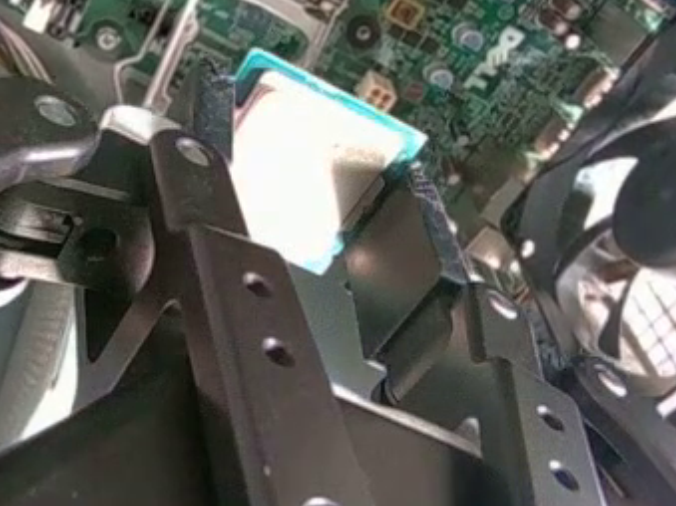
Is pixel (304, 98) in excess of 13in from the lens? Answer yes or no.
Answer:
no
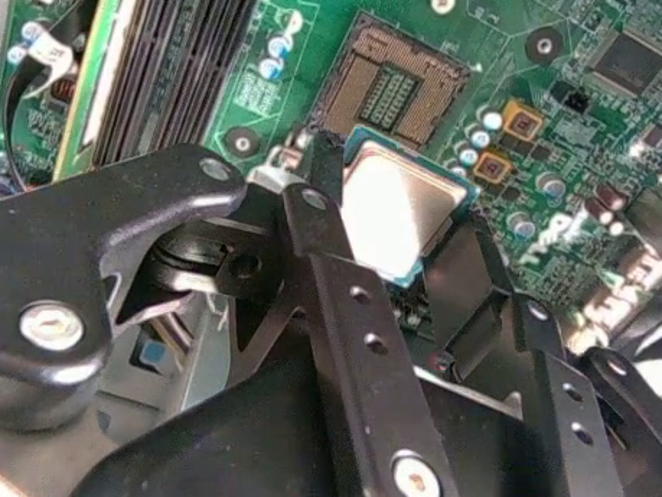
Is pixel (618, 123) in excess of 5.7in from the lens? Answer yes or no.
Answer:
yes
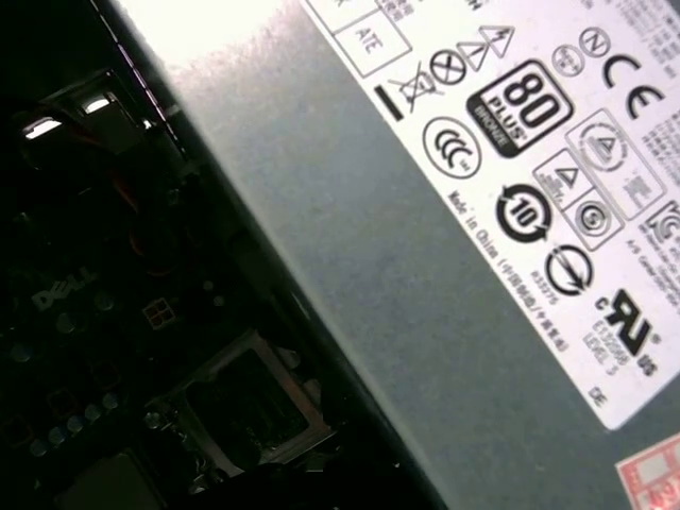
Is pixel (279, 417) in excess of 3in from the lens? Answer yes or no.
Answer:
yes
